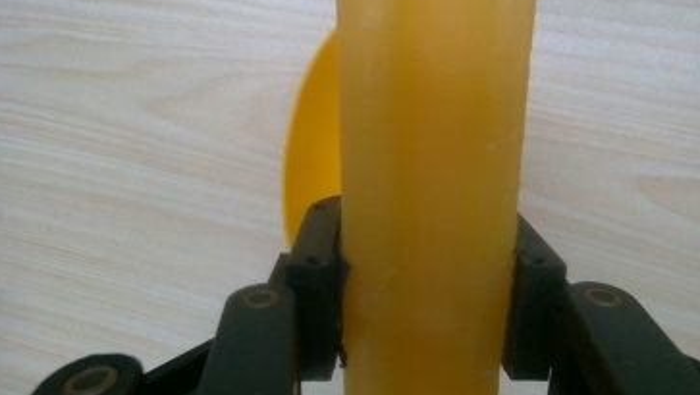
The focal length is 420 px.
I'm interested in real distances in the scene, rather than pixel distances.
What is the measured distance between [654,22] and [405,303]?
0.590 feet

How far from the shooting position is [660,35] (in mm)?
171

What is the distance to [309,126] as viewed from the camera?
162mm

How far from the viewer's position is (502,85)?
0.066 meters

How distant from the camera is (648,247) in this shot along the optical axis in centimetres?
18.7

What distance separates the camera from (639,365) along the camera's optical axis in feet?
0.173

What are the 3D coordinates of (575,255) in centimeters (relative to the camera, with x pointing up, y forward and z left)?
(-2.8, 19.4, -10.7)

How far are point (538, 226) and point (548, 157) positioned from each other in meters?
0.033

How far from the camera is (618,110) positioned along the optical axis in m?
0.180

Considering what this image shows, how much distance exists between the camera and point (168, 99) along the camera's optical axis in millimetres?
222

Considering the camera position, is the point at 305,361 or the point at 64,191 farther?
the point at 64,191

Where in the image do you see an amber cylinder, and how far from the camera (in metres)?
[432, 162], 0.068 metres

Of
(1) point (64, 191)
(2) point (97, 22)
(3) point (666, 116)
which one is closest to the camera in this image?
(3) point (666, 116)

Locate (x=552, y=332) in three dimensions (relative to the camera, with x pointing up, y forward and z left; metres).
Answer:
(-0.024, 0.073, -0.036)

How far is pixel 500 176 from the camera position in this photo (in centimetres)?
7.0

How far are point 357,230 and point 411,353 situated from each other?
0.082ft

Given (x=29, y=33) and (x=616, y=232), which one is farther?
(x=29, y=33)

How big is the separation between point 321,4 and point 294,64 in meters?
0.030
